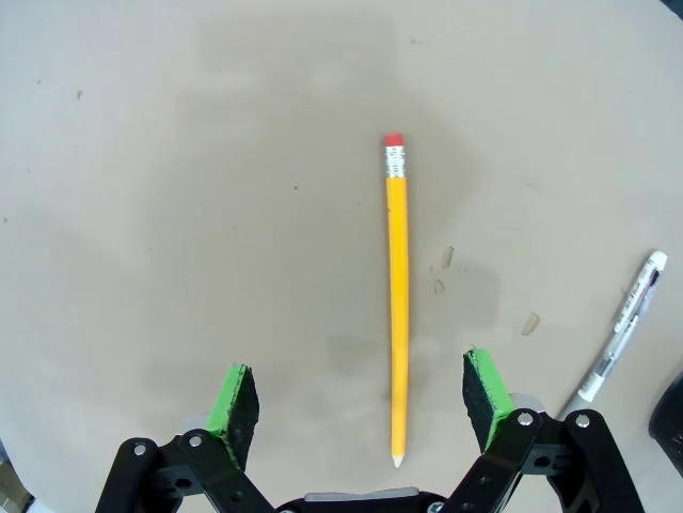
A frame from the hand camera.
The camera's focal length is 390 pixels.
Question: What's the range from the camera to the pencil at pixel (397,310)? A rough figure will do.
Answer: 17cm

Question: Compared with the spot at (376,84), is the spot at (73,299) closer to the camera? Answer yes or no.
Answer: No

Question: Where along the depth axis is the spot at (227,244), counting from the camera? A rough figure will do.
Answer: 17cm

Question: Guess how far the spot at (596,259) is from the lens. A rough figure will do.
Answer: 16cm

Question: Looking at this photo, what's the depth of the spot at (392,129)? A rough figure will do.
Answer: 15cm

